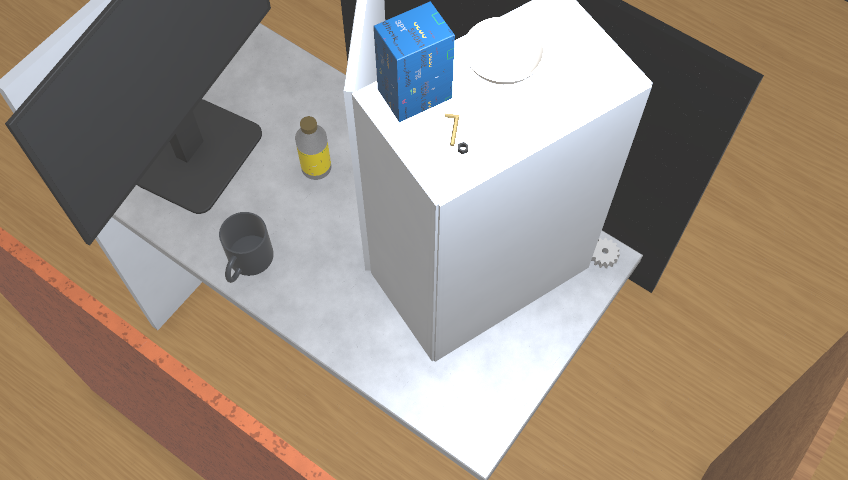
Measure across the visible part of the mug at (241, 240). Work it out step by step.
Actual size ≈ 11.1 cm
Edge pixels: (234, 214), (252, 275)
Size in the image = √((252 - 234)² + (275 - 214)²) = 64 px
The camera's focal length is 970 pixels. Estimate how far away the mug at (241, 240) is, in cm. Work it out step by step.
Distance from the camera = focal length × actual size / size in the image = 970 × 11.1 / 64 = 168.2 cm
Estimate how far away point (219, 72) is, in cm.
177.6
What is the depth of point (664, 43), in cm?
178.0
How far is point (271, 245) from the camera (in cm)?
173.2
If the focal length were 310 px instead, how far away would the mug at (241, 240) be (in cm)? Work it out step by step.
Distance from the camera = focal length × actual size / size in the image = 310 × 11.1 / 64 = 53.8 cm
